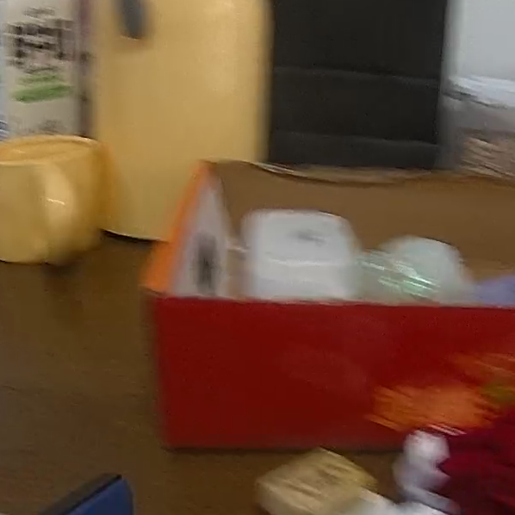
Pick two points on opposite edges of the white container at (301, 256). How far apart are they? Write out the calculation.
Real size ≈ 4.5 cm
Opposite edges: (245, 254), (357, 254)
Apparent size = 357 - 245 = 112 px
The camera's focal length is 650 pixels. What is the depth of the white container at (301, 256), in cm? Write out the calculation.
Depth = focal length · real size / apparent size = 650 · 4.5 / 112 = 26.1 cm
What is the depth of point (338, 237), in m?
0.266
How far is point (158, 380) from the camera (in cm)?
24.1
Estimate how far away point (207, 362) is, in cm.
23.8
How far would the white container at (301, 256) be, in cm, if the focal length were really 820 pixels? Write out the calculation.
Depth = focal length · real size / apparent size = 820 · 4.5 / 112 = 32.9 cm
